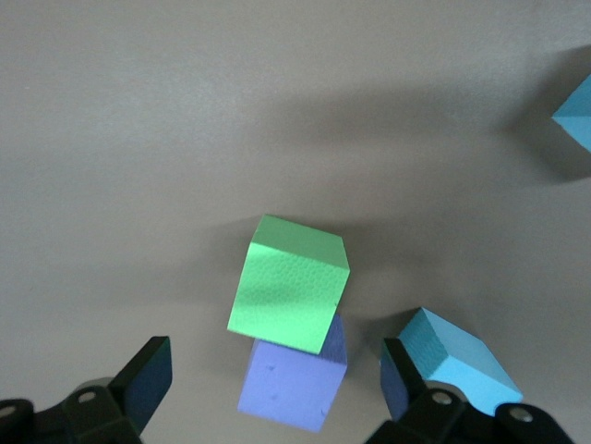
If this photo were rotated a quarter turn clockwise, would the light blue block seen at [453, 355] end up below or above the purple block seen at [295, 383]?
Below
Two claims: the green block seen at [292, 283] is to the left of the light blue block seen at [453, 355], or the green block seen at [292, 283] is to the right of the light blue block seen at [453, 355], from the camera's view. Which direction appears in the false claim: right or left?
Right
